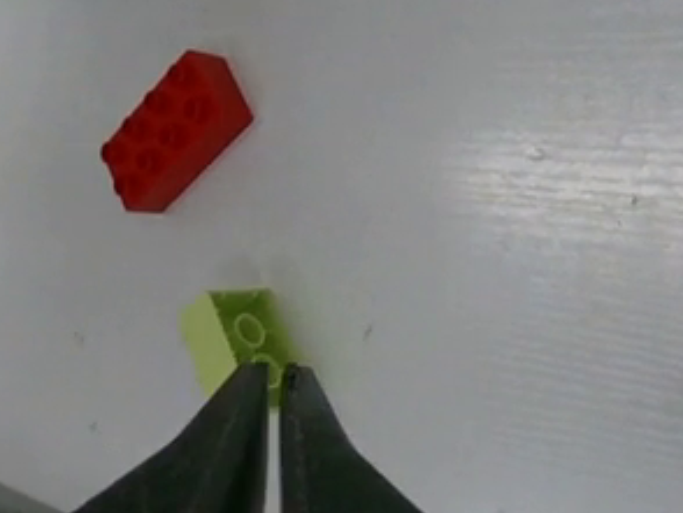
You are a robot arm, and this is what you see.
**Question:** In this photo, does the point at (637, 249) lie less than 11 centimetres from the point the shot was taken from? Yes or no?
**Answer:** No

**Question:** Which one is more distant from the lens: the point at (284, 316) or the point at (542, 407)? Reply in plain English.
**Answer:** That's the point at (284, 316).

**Question:** What is the range offset of the point at (75, 312) behind the point at (626, 189)? Reply in plain English.
**Answer:** The point at (75, 312) is farther by 15.9 centimetres.

**Question:** Say the depth of the point at (435, 388). Reply in plain English.
**Answer:** I'd estimate 29.3 centimetres.

**Question:** For this image, determine the depth of the point at (421, 483). Reply in plain English.
**Answer:** Approximately 29.6 centimetres.

